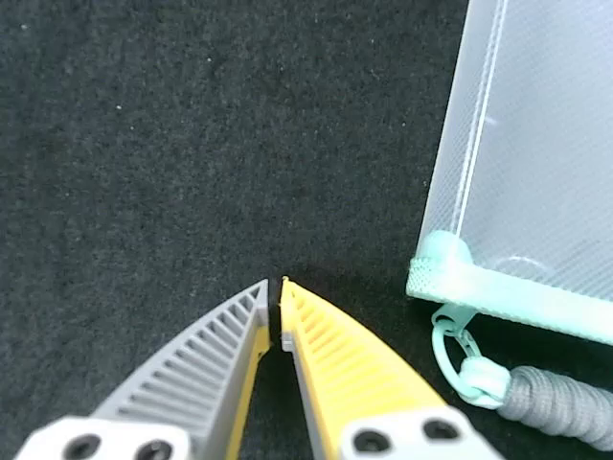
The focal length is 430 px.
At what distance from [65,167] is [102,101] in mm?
25

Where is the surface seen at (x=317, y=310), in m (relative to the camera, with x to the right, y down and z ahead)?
(0.006, 0.023, 0.115)

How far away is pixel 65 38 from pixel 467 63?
13.4 cm

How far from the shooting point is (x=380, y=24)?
0.15 m

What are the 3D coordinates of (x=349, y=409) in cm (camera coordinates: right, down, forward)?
(1.0, 3.5, 8.3)

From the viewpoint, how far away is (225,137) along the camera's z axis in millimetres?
144

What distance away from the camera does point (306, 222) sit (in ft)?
0.47

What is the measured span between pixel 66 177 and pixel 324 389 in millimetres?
108

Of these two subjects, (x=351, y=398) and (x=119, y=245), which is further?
(x=119, y=245)

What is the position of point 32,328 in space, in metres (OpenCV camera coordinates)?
(-0.084, 0.033, 0.139)

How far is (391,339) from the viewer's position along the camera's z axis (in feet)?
0.47

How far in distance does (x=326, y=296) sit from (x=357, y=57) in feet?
0.26

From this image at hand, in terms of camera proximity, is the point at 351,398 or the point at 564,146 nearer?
the point at 351,398

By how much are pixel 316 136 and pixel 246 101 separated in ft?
0.09

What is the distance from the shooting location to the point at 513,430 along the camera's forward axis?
140 mm

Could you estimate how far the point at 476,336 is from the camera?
5.48 inches

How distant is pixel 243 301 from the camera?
0.399 ft

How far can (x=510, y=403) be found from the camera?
5.20 inches

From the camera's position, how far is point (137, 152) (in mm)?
143

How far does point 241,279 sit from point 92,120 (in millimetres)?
71
